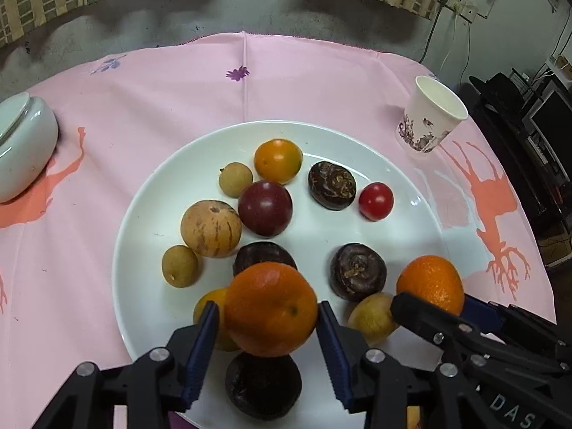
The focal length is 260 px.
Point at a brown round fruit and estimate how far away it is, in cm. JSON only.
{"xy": [211, 227], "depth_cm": 15.7}
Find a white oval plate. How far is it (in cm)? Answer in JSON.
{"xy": [151, 308], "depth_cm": 16.0}
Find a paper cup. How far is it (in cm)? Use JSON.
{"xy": [434, 110], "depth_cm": 19.7}
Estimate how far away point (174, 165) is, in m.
0.19
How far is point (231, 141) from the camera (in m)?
0.21
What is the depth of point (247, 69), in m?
0.28
